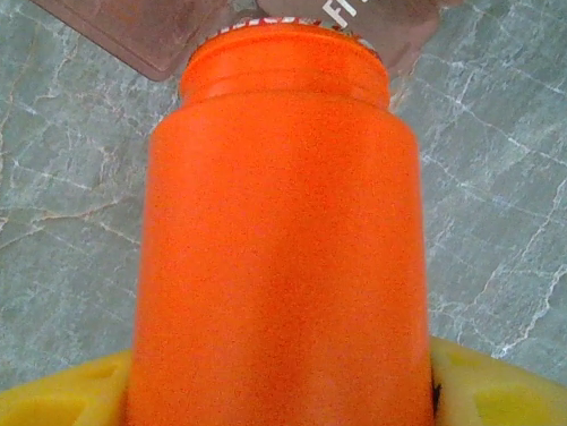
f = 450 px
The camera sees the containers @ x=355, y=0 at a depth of 10cm.
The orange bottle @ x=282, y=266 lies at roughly 6cm from the camera.
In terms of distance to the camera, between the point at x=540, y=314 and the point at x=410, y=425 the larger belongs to the point at x=540, y=314.
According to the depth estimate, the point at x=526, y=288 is 15cm from the camera.
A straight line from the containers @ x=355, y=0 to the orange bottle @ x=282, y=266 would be 7cm long.
